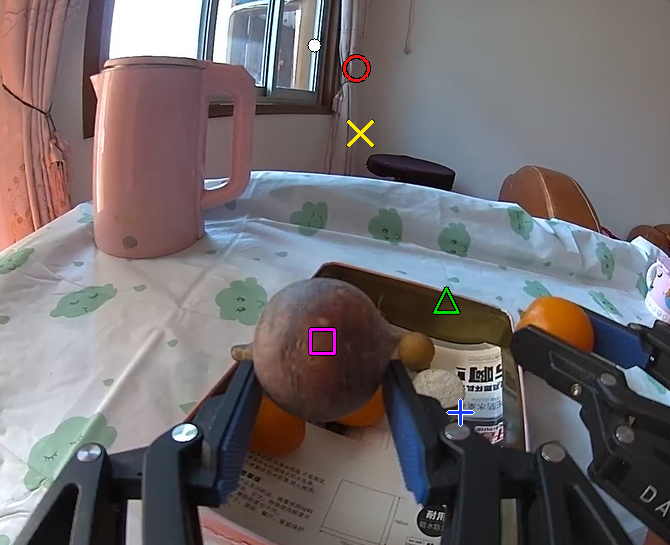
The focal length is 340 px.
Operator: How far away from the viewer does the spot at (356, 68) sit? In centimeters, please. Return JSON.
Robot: {"answer_cm": 212.9}
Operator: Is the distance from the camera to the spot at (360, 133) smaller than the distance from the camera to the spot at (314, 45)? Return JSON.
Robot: {"answer": false}
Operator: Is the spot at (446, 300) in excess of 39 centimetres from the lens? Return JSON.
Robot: {"answer": false}
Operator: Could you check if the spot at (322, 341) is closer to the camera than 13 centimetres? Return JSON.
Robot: {"answer": true}
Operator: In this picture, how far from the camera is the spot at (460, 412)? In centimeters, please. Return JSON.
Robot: {"answer_cm": 19.3}
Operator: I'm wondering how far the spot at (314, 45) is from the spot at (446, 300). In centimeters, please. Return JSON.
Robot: {"answer_cm": 233.0}
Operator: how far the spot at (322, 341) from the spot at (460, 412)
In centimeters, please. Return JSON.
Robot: {"answer_cm": 15.0}
